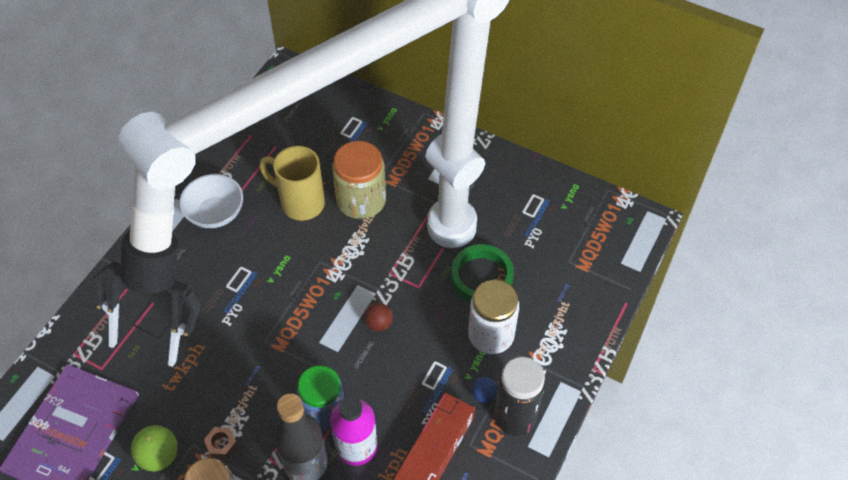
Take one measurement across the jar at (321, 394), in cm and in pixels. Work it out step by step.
Real size ≈ 6.9 cm
Endpoints: (310, 368), (330, 415)
Size in pixels = √((330 - 310)² + (415 - 368)²) = 51 px
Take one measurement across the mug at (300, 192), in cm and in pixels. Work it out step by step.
Real size ≈ 11.5 cm
Endpoints: (284, 150), (310, 217)
Size in pixels = √((310 - 284)² + (217 - 150)²) = 72 px
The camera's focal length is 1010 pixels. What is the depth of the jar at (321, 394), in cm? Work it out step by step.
Distance from the camera = focal length × real size / size in pixels = 1010 × 6.9 / 51 = 136.6 cm
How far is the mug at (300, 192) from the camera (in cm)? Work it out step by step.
Distance from the camera = focal length × real size / size in pixels = 1010 × 11.5 / 72 = 161.3 cm
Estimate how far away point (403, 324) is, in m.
1.524
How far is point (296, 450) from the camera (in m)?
1.259
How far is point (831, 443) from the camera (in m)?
2.106
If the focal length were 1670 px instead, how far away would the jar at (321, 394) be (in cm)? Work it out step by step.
Distance from the camera = focal length × real size / size in pixels = 1670 × 6.9 / 51 = 225.9 cm
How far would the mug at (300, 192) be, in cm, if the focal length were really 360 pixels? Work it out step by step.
Distance from the camera = focal length × real size / size in pixels = 360 × 11.5 / 72 = 57.5 cm
